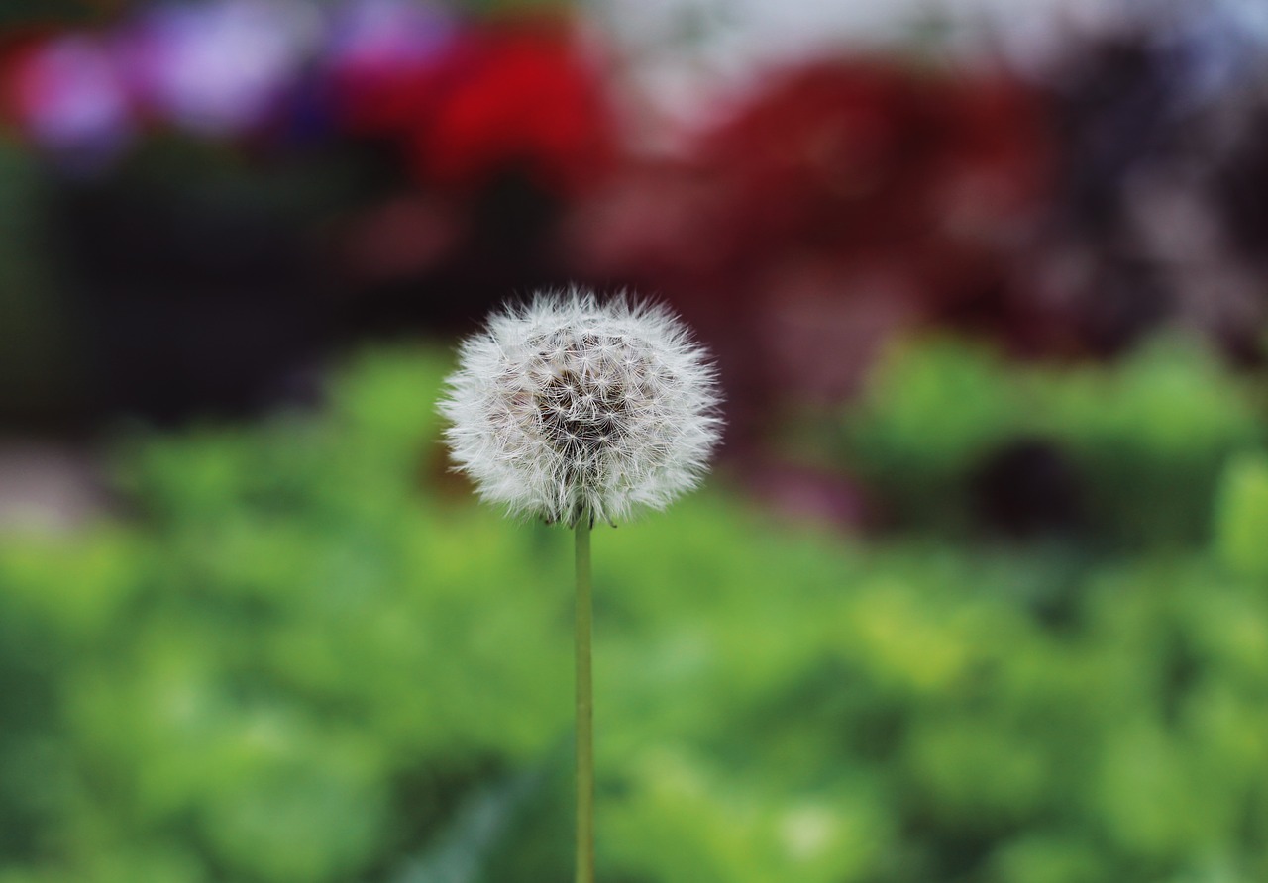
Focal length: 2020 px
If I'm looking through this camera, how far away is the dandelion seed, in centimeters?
Approximately 33.0 centimeters.
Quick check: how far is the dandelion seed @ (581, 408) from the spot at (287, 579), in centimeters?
Approximately 15.5 centimeters.
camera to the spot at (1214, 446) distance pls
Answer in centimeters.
Approximately 48.3 centimeters.
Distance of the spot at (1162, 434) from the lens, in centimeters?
Approximately 48.6 centimeters.
